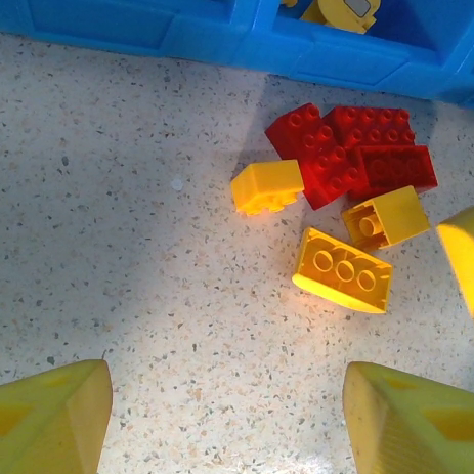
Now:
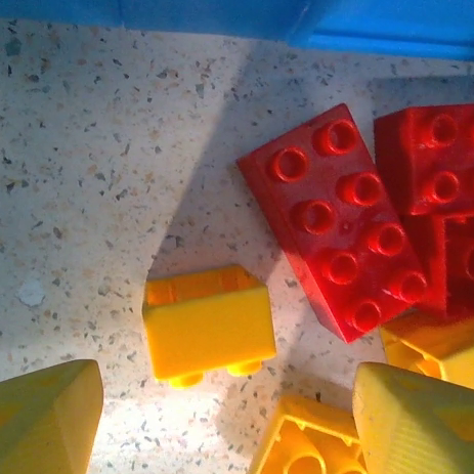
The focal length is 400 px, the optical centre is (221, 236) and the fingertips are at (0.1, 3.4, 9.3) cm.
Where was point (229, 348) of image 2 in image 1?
[283, 183]
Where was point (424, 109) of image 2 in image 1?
[341, 106]
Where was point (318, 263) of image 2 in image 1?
[312, 162]
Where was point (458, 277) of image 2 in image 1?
[370, 173]
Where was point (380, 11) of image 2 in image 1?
[323, 62]
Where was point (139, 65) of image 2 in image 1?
[219, 90]
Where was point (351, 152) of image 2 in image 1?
[317, 118]
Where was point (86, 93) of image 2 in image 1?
[198, 99]
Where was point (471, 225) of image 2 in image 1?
[370, 153]
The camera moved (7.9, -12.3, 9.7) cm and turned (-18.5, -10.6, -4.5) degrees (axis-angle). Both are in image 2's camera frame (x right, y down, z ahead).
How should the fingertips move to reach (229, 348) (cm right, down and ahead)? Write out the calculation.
Same point in image 1: (283, 183)
Lens distortion: small
With the camera's turn undone = (283, 183) rotated by (18.5, 10.6, 4.5) degrees = (384, 43)
Shift in y = 43 - 348 = -305 px
Pixels from centre = 43 - 236 = -193 px
Depth = (focal length * move down - pixels from centre * move ahead) / shift = (400 * (-12.3) - (-193) * 9.7) / (-305) = (-4920 - (-1872.1)) / (-305) = -3047.9 / (-305) = 10.0 cm
Right of the camera = (x - centre x) * depth / focal length = (229 - 221) * 10.0 / 400 = 0.2 cm
Down from the camera = (y - centre y) * depth / focal length = (348 - 236) * 10.0 / 400 = 2.8 cm
Offset = (right, down, depth) - fingertips = (0.2, 2.8, 10.0) - (0.1, 3.4, 9.3) = (0.1, -0.6, 0.7) cm
Would closing now pinch that exact spot? maybe
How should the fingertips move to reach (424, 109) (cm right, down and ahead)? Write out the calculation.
Same point in image 1: (341, 106)
Lens distortion: small
With the camera's turn undone = (341, 106) rotated by (18.5, 10.6, 4.5) degrees = (480, -65)
Shift in y = -65 - 109 = -174 px
Pixels from centre = -65 - 236 = -301 px
Depth = (focal length * move down - pixels from centre * move ahead) / shift = (400 * (-12.3) - (-301) * 9.7) / (-174) = (-4920 - (-2919.7)) / (-174) = -2000.3 / (-174) = 11.5 cm
Right of the camera = (x - centre x) * depth / focal length = (424 - 221) * 11.5 / 400 = 5.8 cm
Down from the camera = (y - centre y) * depth / focal length = (109 - 236) * 11.5 / 400 = -3.7 cm
Offset = (right, down, depth) - fingertips = (5.8, -3.7, 11.5) - (0.1, 3.4, 9.3) = (5.7, -7.1, 2.2) cm
Would closing now pinch that exact spot? no
